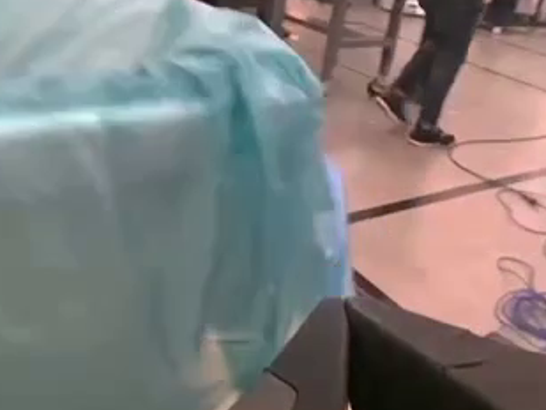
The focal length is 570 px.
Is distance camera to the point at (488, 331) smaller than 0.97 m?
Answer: No.
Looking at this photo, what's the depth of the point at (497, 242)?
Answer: It's 2.34 m away.
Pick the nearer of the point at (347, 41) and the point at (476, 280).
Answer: The point at (476, 280), by the look of it.
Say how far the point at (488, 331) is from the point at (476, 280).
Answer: Looks like 0.29 m.
